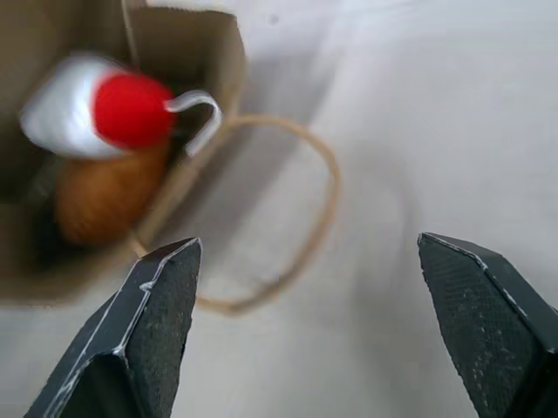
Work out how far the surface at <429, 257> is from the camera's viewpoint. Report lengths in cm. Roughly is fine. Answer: The surface at <429, 257> sits about 9 centimeters away.
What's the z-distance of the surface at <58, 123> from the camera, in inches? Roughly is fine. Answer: It's about 7 inches away.
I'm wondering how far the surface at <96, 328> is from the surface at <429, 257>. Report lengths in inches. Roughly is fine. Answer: approx 3 inches
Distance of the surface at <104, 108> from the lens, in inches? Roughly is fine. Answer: The camera is 7 inches from the surface at <104, 108>.
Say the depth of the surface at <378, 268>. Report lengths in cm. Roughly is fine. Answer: Looks like 13 centimeters.
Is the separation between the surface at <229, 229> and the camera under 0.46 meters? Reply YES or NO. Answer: YES
